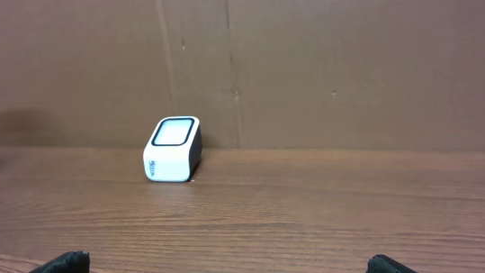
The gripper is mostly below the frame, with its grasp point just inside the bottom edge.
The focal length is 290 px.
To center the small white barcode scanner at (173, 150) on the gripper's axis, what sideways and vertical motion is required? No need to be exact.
You'd move 4 inches left and 5 inches down.
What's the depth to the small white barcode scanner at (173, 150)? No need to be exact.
I'd say 21 inches.
